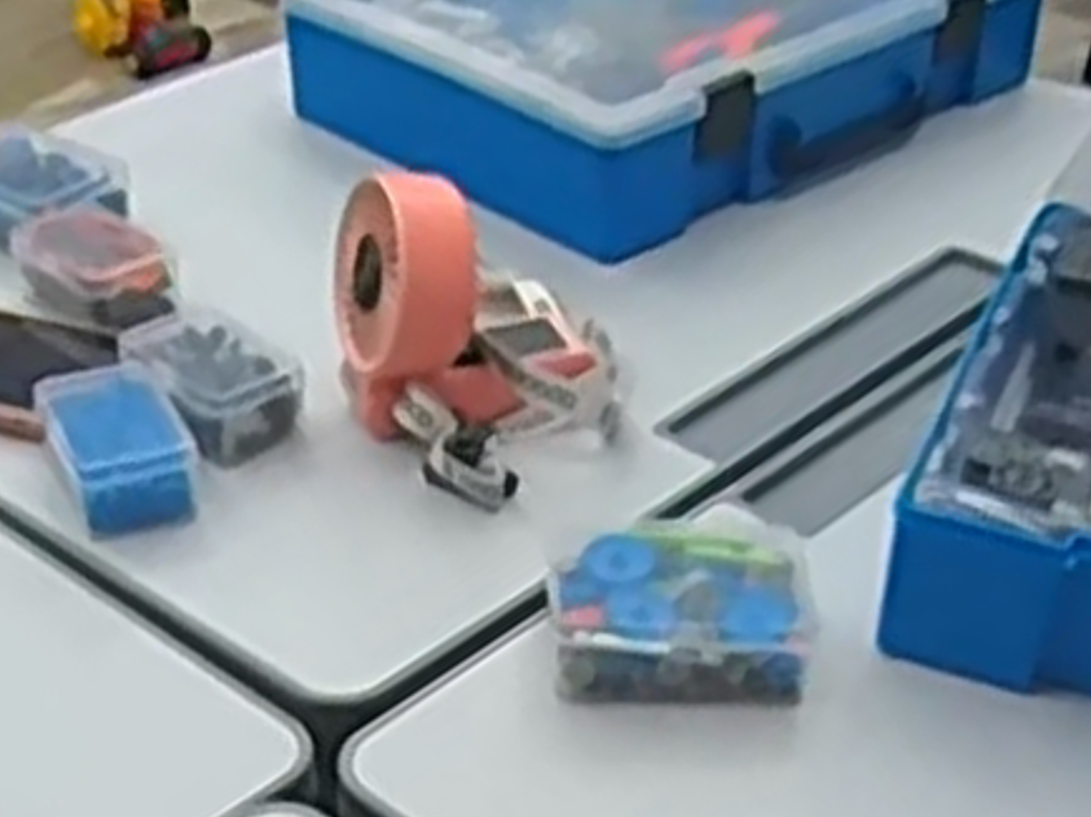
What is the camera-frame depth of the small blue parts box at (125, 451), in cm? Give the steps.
Edges: (103, 366), (145, 531)
Actual size across the view ≈ 6.9 cm
Size in the image = √((145 − 103)² + (531 − 366)²) = 170 px
Focal length ≈ 1930 px
Distance from the camera = focal length × actual size ÷ size in the image = 1930 × 6.9 ÷ 170 = 78.3 cm
